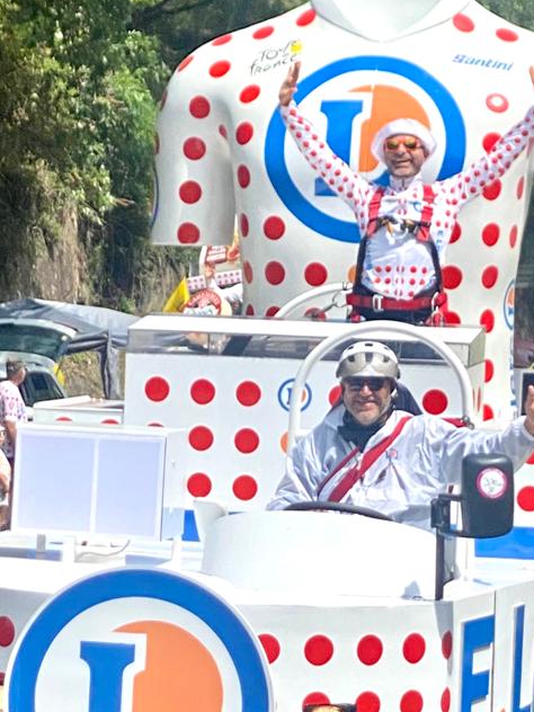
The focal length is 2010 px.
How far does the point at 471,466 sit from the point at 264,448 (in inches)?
84.3

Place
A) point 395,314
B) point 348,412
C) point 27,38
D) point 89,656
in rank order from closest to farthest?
point 89,656, point 348,412, point 395,314, point 27,38

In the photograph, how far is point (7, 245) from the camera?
31655mm

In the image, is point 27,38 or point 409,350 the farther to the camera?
point 27,38

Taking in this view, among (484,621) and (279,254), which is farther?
(279,254)

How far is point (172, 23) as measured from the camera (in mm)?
36636

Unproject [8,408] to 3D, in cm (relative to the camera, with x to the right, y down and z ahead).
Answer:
(-229, 46, 1783)

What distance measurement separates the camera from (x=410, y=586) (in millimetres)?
6050

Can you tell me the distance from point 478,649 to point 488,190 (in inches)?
154

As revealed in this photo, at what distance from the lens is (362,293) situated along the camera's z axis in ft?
28.3

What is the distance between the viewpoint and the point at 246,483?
797 cm

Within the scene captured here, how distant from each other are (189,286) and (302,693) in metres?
8.27

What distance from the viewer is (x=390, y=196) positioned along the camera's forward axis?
8.83 meters

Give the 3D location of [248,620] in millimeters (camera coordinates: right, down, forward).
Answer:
(-53, 749, 5678)

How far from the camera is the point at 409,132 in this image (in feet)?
28.8

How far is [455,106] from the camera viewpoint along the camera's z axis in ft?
31.9

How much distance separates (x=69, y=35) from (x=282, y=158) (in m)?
12.6

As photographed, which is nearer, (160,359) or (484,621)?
(484,621)

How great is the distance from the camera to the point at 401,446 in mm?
6783

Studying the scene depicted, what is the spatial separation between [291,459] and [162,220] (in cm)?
349

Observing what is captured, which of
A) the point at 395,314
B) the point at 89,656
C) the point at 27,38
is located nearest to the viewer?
the point at 89,656

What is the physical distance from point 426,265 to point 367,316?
13.7 inches

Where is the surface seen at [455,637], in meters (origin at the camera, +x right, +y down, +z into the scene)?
(0.55, 0.82, 5.87)
